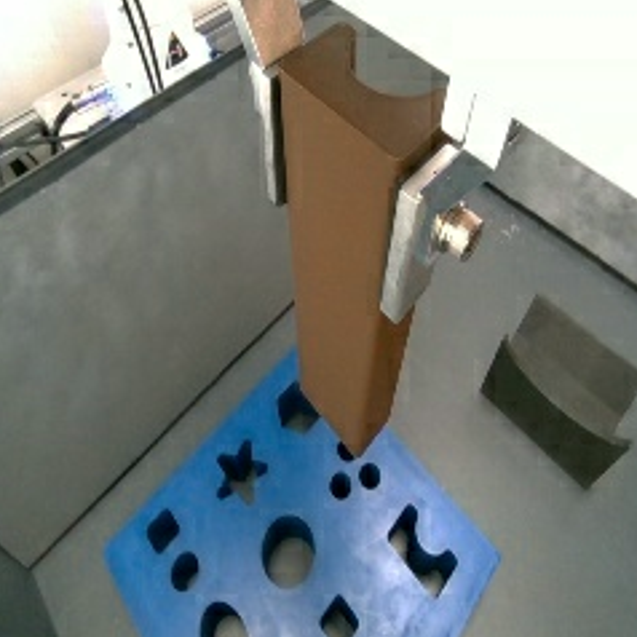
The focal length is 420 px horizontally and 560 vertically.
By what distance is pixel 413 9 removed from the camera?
0.275 ft

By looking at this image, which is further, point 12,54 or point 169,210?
point 12,54

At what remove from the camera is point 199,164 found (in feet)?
1.455

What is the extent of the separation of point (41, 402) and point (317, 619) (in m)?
0.283

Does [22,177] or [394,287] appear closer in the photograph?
[394,287]

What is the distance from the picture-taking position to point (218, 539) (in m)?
0.341

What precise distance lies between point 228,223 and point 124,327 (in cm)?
13.6

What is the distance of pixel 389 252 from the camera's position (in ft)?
0.423

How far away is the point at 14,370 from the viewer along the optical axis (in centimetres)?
36.6

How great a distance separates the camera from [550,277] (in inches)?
20.85

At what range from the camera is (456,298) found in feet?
1.692

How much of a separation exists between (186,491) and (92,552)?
11.1cm

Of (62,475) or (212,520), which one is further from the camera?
(62,475)

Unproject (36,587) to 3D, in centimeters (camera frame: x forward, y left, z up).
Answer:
(36.8, 25.1, -18.0)

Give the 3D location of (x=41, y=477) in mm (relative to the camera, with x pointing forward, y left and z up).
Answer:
(377, 253, -109)

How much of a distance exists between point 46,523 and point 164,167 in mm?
277

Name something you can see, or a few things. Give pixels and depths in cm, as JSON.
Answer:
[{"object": "tall brown slab", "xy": [346, 228], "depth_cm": 14.2}]

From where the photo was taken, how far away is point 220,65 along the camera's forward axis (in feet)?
1.600
